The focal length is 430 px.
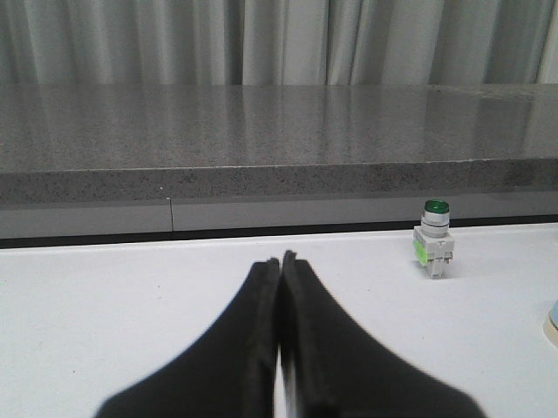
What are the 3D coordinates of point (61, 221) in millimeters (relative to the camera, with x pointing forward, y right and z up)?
(511, -259, -38)

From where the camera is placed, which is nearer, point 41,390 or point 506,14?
point 41,390

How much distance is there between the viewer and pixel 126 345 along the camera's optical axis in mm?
364

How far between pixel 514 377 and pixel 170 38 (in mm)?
1005

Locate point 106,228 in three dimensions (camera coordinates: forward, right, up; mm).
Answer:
(523, -211, -47)

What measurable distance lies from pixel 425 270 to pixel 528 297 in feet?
0.327

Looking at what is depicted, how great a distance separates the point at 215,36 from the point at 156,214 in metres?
0.687

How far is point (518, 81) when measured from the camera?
1227 millimetres

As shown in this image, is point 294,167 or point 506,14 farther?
point 506,14

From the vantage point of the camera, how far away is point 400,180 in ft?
1.742

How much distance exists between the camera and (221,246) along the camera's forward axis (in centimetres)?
52.0

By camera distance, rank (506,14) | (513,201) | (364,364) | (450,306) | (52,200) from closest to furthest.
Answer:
(364,364) → (450,306) → (52,200) → (513,201) → (506,14)

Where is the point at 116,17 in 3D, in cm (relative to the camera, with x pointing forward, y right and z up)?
(105.3, -39.9, 42.0)

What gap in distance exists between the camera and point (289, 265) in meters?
0.116

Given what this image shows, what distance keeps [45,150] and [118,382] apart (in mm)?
344

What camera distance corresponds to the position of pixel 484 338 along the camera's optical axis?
0.378 metres

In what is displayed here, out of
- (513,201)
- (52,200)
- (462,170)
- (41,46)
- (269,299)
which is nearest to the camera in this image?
(269,299)

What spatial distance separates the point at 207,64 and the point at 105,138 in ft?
1.878

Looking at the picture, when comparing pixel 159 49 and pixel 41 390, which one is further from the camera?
pixel 159 49

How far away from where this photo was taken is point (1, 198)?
0.480 metres

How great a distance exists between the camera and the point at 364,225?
57.0 cm

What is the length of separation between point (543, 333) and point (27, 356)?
442mm

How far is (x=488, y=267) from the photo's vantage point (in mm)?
484
